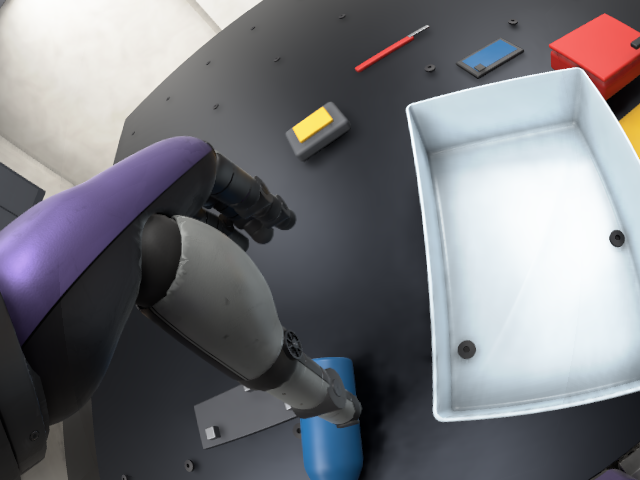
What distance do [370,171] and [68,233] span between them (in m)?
0.50

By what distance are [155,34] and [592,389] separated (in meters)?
3.71

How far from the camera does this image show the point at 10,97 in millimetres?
2234

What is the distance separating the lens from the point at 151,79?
2.90 meters

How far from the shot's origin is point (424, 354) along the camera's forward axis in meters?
0.38

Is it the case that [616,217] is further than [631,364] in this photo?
Yes

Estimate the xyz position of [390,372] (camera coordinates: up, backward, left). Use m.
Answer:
(-0.164, -0.385, -0.087)

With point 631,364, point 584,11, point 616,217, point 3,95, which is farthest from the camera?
point 3,95

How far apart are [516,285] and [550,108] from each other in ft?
0.86

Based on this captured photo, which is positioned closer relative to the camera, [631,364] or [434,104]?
[631,364]

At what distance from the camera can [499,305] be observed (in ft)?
1.15

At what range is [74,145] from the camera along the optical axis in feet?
9.92

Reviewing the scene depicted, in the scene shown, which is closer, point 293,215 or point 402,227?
point 293,215

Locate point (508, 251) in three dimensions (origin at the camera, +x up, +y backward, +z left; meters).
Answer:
(-0.014, -0.371, -0.236)

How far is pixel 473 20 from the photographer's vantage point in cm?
58.7

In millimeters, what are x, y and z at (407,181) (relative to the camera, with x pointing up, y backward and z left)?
(90, -495, -135)

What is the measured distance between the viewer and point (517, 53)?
48.3 centimetres

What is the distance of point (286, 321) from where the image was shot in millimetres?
493

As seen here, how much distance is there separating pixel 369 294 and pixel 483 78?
0.44 m

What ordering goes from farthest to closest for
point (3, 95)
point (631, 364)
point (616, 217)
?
point (3, 95) → point (616, 217) → point (631, 364)

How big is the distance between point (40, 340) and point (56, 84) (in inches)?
154.94

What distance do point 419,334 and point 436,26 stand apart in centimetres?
67.9

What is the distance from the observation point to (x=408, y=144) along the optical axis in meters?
0.53
